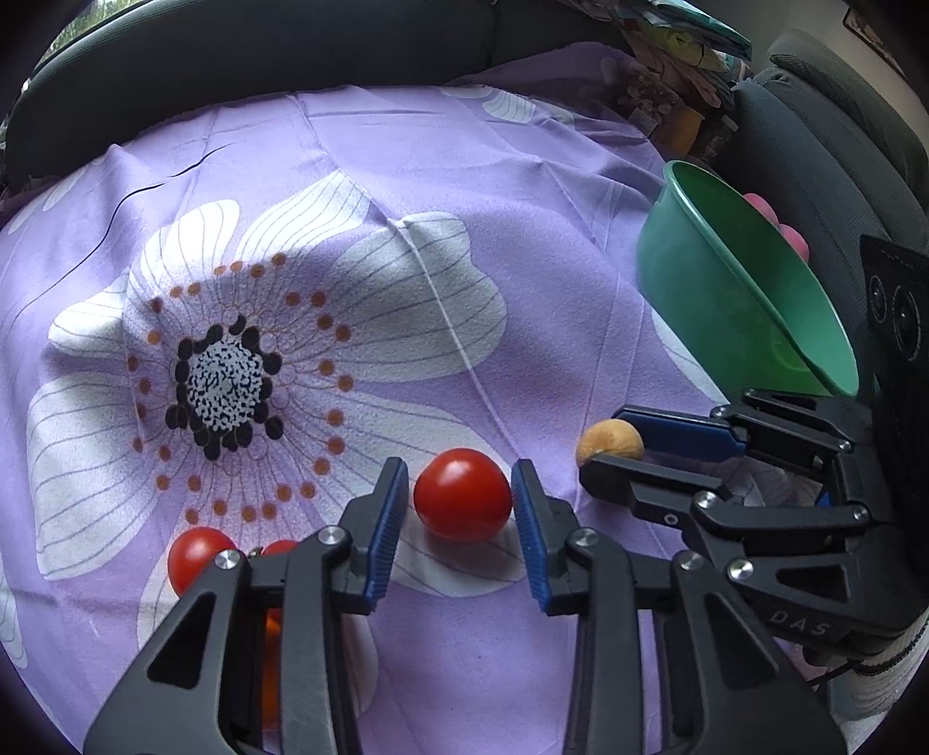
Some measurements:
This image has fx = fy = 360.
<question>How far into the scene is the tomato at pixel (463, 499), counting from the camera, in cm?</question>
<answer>9.9 cm.</answer>
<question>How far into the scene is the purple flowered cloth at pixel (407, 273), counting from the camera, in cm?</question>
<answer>13.7 cm.</answer>
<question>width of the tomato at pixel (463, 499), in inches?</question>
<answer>1.2 in.</answer>
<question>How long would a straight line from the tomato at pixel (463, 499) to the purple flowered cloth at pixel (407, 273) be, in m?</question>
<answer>0.088 m.</answer>
